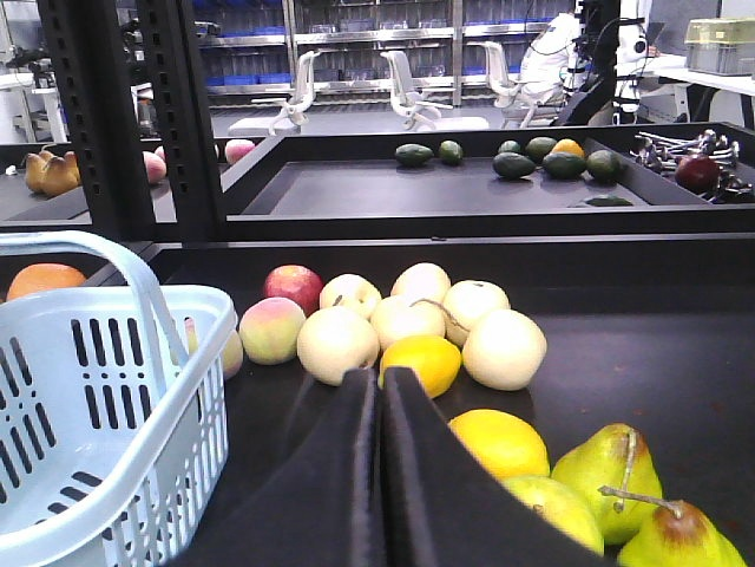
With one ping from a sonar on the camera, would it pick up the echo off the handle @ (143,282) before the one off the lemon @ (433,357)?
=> yes
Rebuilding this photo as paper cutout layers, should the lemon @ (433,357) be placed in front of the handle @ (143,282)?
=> no
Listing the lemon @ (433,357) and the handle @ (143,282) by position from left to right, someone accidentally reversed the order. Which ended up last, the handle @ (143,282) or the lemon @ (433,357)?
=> the handle
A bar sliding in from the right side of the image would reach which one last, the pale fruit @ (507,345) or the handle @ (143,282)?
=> the handle
